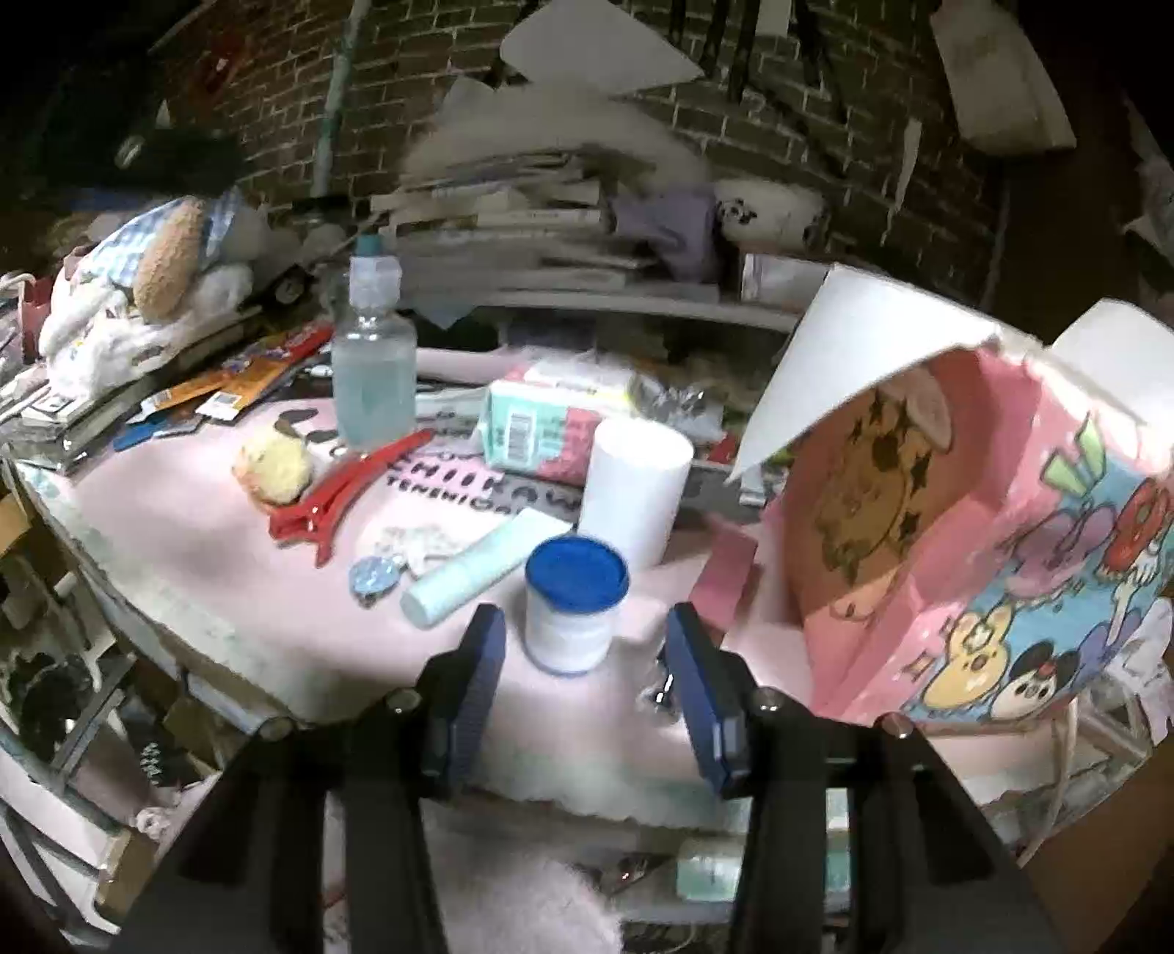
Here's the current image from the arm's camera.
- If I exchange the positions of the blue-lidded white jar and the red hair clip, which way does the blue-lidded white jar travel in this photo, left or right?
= left
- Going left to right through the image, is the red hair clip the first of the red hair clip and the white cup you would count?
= yes
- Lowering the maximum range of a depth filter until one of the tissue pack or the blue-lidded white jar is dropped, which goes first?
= the tissue pack
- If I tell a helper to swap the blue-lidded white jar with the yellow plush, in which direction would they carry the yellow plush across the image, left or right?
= right
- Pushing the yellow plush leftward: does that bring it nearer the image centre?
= no
